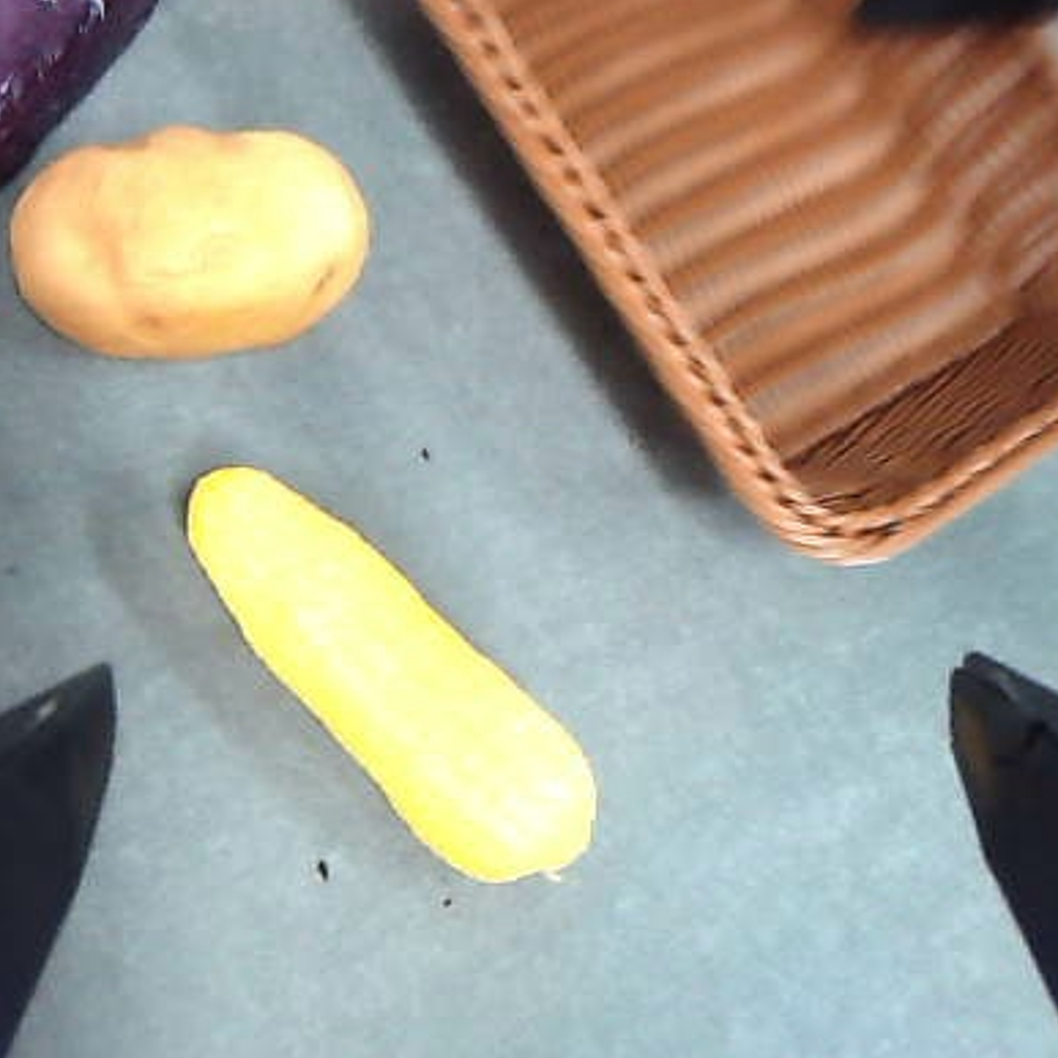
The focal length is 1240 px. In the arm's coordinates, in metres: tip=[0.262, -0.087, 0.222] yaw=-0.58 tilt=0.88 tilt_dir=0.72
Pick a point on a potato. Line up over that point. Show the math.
Potato: pixel (179, 241)
Going straight down, the gripper lands at: (282, 934)
Offset right in the picture ≈ -0.049 m
Offset up in the picture ≈ 0.158 m
Picture right, in the arm's axes = (cos(yaw), sin(yaw)) = (cos(-0.58), sin(-0.58)) = (0.836, -0.548)
Picture up, in the arm's axes = (-sin(yaw), cos(yaw)) = (0.548, 0.836)
Move = offset right × picture right + offset up × picture up = -0.049 × (0.836, -0.548) + 0.158 × (0.548, 0.836) = (0.046, 0.159) m
Target = tip + move = (0.262, -0.087) + (0.046, 0.159) = (0.308, 0.072) m
Length of the move = √(0.046² + 0.159²) = 0.166 m
Lined up before the move (within 0.02 m)? 0.166 ≥ 0.02, so no
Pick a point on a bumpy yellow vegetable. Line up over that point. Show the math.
Bumpy yellow vegetable: pixel (471, 761)
Going straight down, the gripper lands at: (282, 934)
Offset right in the picture ≈ 0.037 m
Offset up in the picture ≈ 0.036 m
Picture right, in the arm's axes = (cos(yaw), sin(yaw)) = (cos(-0.58), sin(-0.58)) = (0.836, -0.548)
Picture up, in the arm's axes = (-sin(yaw), cos(yaw)) = (0.548, 0.836)
Move = offset right × picture right + offset up × picture up = 0.037 × (0.836, -0.548) + 0.036 × (0.548, 0.836) = (0.051, 0.010) m
Target = tip + move = (0.262, -0.087) + (0.051, 0.010) = (0.313, -0.077) m
Length of the move = √(0.051² + 0.010²) = 0.052 m
Lined up before the move (within 0.02 m)? 0.052 ≥ 0.02, so no
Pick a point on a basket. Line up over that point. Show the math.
Basket: pixel (889, 258)
Going straight down, the gripper lands at: (282, 934)
Offset right in the picture ≈ 0.199 m
Offset up in the picture ≈ 0.239 m
Picture right, in the arm's axes = (cos(yaw), sin(yaw)) = (cos(-0.58), sin(-0.58)) = (0.836, -0.548)
Picture up, in the arm's axes = (-sin(yaw), cos(yaw)) = (0.548, 0.836)
Move = offset right × picture right + offset up × picture up = 0.199 × (0.836, -0.548) + 0.239 × (0.548, 0.836) = (0.297, 0.091) m
Target = tip + move = (0.262, -0.087) + (0.297, 0.091) = (0.559, 0.004) m
Length of the move = √(0.297² + 0.091²) = 0.311 m
Lined up before the move (within 0.02 m)? 0.311 ≥ 0.02, so no
